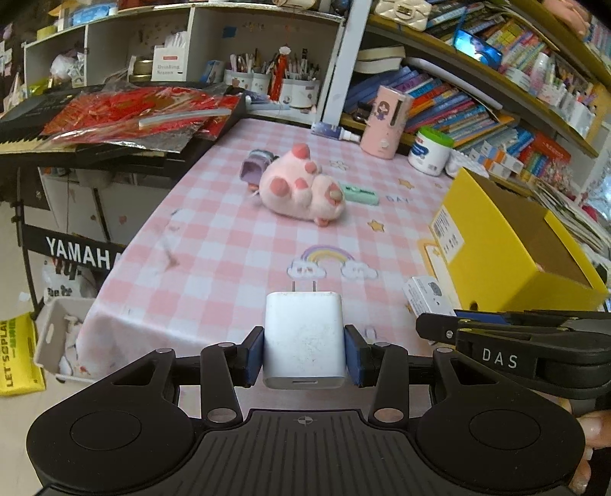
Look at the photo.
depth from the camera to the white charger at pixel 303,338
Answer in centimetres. Roughly 13.8 centimetres.
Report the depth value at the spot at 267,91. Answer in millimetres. Maybe 779 millimetres.
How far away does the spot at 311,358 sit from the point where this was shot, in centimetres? About 13.2 centimetres.
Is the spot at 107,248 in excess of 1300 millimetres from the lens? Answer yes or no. No
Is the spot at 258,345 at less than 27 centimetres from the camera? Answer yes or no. Yes
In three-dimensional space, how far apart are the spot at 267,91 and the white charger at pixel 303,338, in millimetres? Looks like 874 millimetres.
